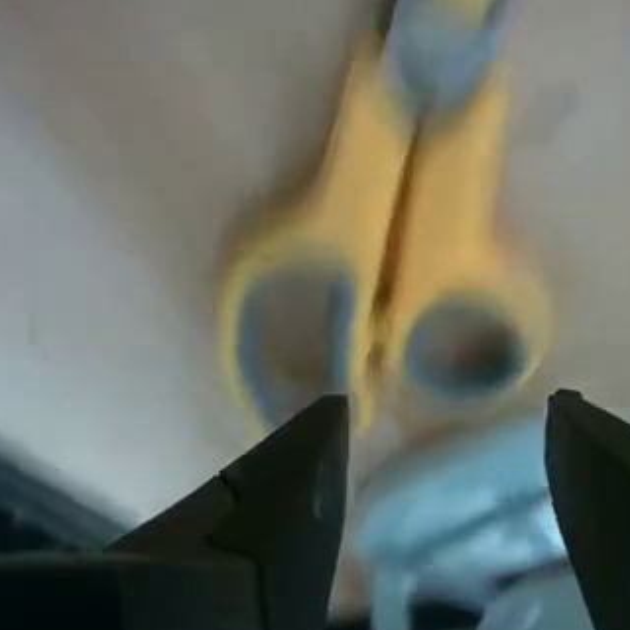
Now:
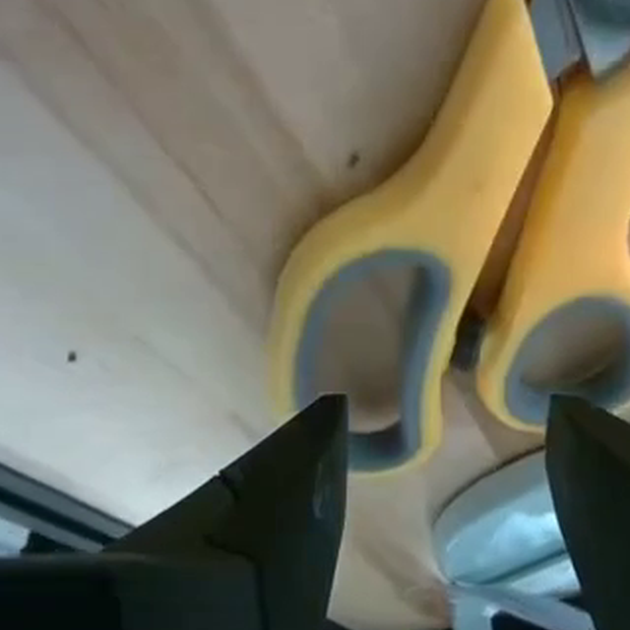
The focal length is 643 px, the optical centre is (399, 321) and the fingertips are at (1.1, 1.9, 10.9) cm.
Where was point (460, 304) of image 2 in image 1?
[366, 304]
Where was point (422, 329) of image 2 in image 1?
[340, 327]
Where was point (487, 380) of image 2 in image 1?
[390, 364]
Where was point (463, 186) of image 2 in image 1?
[360, 202]
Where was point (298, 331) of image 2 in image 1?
[236, 327]
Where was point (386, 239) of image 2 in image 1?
[299, 242]
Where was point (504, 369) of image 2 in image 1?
[406, 360]
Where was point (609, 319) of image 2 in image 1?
[493, 316]
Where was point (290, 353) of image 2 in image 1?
[232, 344]
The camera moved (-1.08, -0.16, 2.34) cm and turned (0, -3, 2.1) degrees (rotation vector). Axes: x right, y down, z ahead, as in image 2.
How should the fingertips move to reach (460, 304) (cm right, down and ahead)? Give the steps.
In image 1: (366, 304)
Lens distortion: small
Corrected for the turn = (366, 304) rotated by (0, 3, -2.1) degrees = (399, 305)
Shift in x = 399 - 460 = -61 px
Pixels from centre = 399 - 399 = 0 px
Depth = (focal length * move right - pixels from centre * move ahead) / shift = (643 * (-1.08) - 0 * 2.34) / (-61) = (-694.44 - 0) / (-61) = -694.44 / (-61) = 11.4 cm
Right of the camera = (x - centre x) * depth / focal length = (460 - 399) * 11.4 / 643 = 1.1 cm
Down from the camera = (y - centre y) * depth / focal length = (304 - 321) * 11.4 / 643 = -0.3 cm
From the fingertips = (right, down, depth) - fingertips = (1.1, -0.3, 11.4) - (1.1, 1.9, 10.9) = (0.0, -2.2, 0.5) cm
Between the fingers? no
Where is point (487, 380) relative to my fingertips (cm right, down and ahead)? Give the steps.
In image 1: (390, 364)
Lens distortion: small
Corrected for the turn = (390, 364) rotated by (0, 3, -2.1) degrees = (425, 364)
Shift in x = 425 - 487 = -62 px
Pixels from centre = 425 - 399 = 26 px
Depth = (focal length * move right - pixels from centre * move ahead) / shift = (643 * (-1.08) - 26 * 2.34) / (-62) = (-694.44 - 60.84) / (-62) = -755.28 / (-62) = 12.2 cm
Right of the camera = (x - centre x) * depth / focal length = (487 - 399) * 12.2 / 643 = 1.7 cm
Down from the camera = (y - centre y) * depth / focal length = (380 - 321) * 12.2 / 643 = 1.1 cm
From the fingertips = (right, down, depth) - fingertips = (1.7, 1.1, 12.2) - (1.1, 1.9, 10.9) = (0.6, -0.8, 1.3) cm
Between the fingers? maybe
